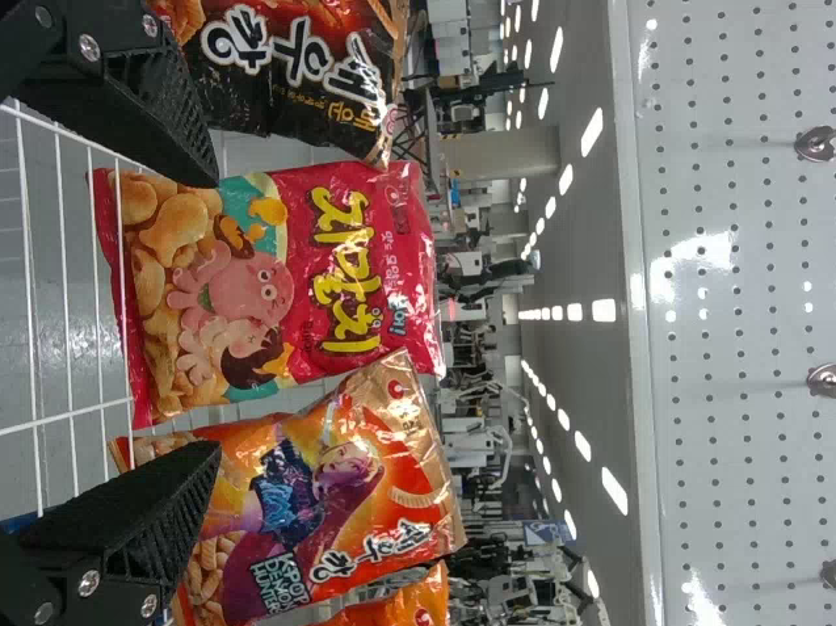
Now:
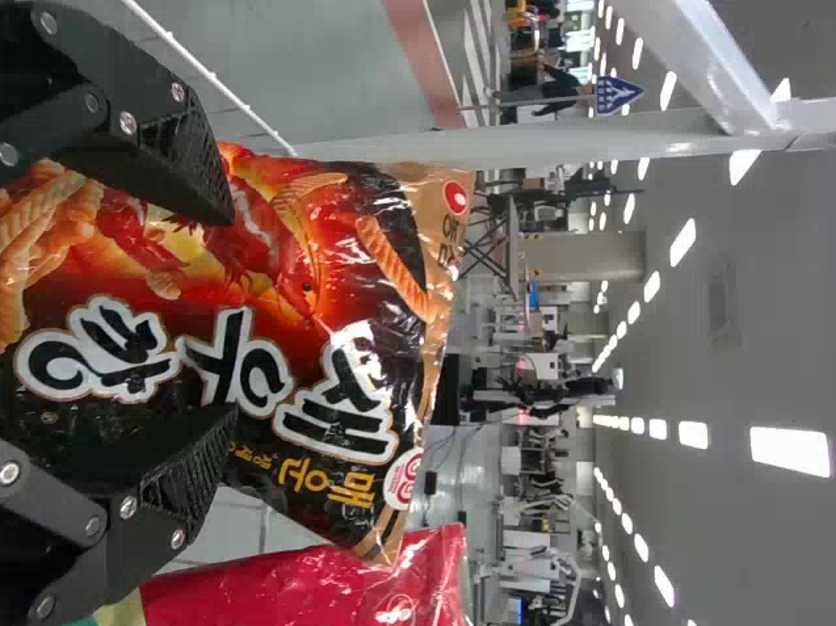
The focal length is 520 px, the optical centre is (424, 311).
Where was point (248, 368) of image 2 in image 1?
[308, 53]
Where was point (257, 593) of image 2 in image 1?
[322, 174]
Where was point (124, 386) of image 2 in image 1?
[247, 62]
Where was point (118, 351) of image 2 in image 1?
[247, 38]
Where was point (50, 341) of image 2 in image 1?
[217, 28]
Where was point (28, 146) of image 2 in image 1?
on the gripper
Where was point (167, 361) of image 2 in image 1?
[265, 52]
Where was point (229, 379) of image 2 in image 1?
[298, 60]
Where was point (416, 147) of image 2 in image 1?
out of view
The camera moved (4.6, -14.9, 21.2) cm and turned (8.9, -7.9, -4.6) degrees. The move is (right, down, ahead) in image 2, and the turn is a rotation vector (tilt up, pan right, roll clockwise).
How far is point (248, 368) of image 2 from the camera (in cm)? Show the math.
Match in image 1: (308, 53)
Lens distortion: small
Corrected for the turn = (308, 53) rotated by (-8.9, 7.9, 4.6) degrees = (402, 146)
Parallax in y = 146 − 368 = -222 px
Pixels from centre = 146 − 311 = -165 px
Depth = (focal length × move down − pixels from centre × move ahead) / parallax = (520 × (-14.9) − (-165) × 21.2) / (-222) = (-7748 − (-3498)) / (-222) = -4250 / (-222) = 19.1 cm
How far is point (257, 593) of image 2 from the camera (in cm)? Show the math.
Match in image 1: (322, 174)
Lens distortion: small
Corrected for the turn = (322, 174) rotated by (-8.9, 7.9, 4.6) degrees = (404, 255)
Parallax in y = 255 − 593 = -338 px
Pixels from centre = 255 − 311 = -56 px
Depth = (focal length × move down − pixels from centre × move ahead) / parallax = (520 × (-14.9) − (-56) × 21.2) / (-338) = (-7748 − (-1187.2)) / (-338) = -6560.8 / (-338) = 19.4 cm
